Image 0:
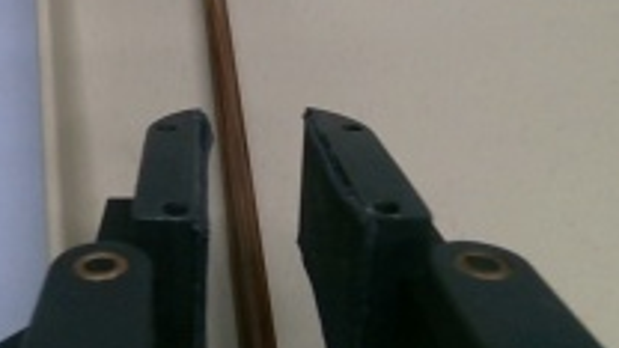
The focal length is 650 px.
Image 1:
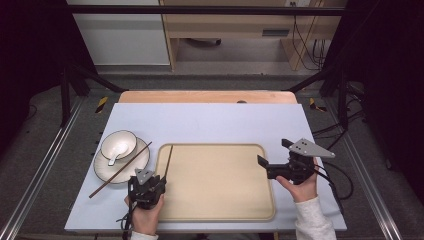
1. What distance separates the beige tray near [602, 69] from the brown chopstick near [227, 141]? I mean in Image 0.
About 10.1 centimetres
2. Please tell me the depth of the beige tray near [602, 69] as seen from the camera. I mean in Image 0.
About 17.7 centimetres
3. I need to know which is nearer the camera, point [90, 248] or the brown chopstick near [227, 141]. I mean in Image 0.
Point [90, 248]
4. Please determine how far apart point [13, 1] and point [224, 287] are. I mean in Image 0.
About 8.4 centimetres
